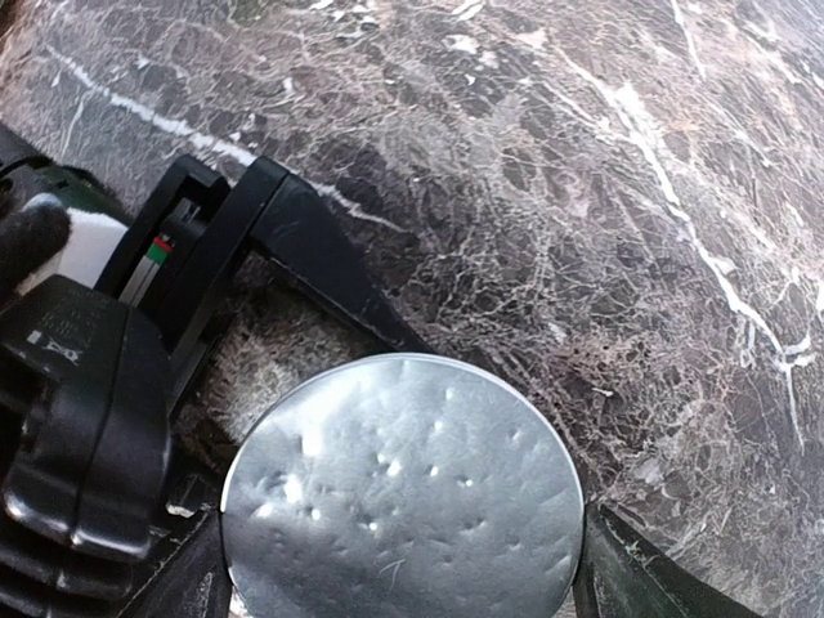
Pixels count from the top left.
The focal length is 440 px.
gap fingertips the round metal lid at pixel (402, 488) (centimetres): 1.6
